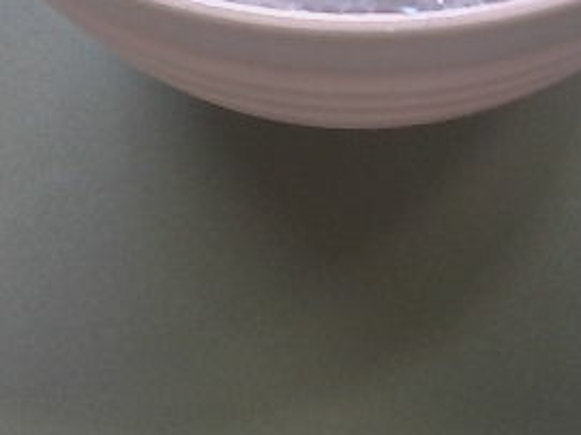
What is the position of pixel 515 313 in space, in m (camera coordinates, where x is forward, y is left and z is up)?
(0.236, -0.054, -0.023)

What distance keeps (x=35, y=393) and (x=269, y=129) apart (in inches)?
3.40

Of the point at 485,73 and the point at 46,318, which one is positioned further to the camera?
the point at 46,318

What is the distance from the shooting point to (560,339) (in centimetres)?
23.3

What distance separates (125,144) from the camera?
10.16 inches

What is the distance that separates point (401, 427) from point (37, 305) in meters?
0.091

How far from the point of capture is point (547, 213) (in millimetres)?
246

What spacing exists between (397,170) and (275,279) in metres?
0.042

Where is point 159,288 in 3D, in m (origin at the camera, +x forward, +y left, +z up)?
(0.242, 0.032, -0.017)

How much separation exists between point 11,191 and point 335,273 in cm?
8.4

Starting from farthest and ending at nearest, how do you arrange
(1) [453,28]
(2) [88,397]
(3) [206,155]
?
(3) [206,155] > (2) [88,397] > (1) [453,28]

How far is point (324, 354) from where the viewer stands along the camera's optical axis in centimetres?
23.4

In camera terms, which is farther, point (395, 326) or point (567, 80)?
point (567, 80)

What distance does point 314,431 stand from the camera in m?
0.227

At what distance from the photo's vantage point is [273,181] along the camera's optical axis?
252 mm

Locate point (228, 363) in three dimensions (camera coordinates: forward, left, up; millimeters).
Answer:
(234, 14, -34)

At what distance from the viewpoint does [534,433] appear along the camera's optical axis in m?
0.225

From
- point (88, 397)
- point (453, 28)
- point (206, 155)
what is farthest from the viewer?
point (206, 155)

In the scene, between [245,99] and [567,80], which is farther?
[567,80]

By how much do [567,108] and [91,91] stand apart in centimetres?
12.5

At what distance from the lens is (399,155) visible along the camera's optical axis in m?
0.254

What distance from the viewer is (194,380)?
23.3cm

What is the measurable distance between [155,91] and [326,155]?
4.9 cm
